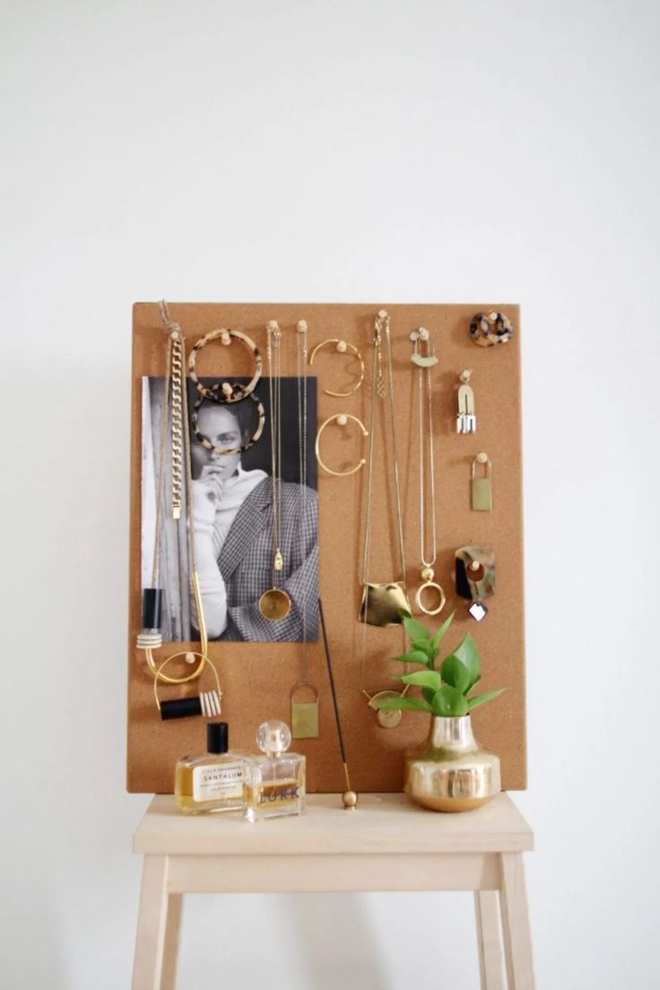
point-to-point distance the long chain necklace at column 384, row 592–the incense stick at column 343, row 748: 0.17 m.
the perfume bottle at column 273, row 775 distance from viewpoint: 1.30 m.
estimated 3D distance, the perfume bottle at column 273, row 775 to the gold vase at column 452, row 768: 0.18 m.
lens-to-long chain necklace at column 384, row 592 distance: 1.38 m.
